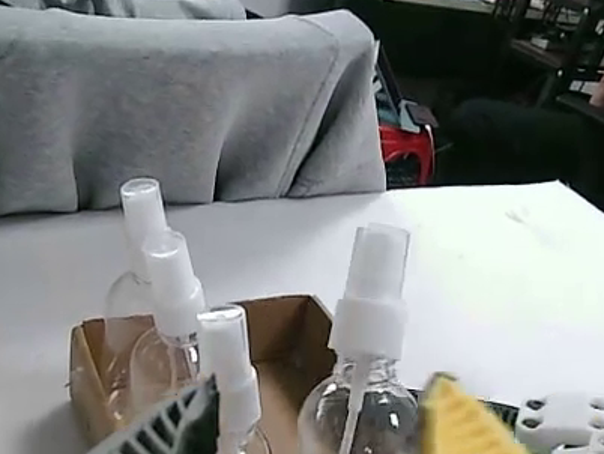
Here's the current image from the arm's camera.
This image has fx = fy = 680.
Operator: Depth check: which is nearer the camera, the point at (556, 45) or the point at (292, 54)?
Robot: The point at (292, 54) sits closer.
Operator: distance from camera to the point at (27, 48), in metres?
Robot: Somewhere near 0.37 m.
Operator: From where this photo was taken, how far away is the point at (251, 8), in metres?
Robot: The point at (251, 8) sits about 2.07 m away.
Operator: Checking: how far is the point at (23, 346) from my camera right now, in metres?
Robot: About 0.39 m.
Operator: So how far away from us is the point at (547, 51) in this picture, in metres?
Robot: Looks like 1.83 m.
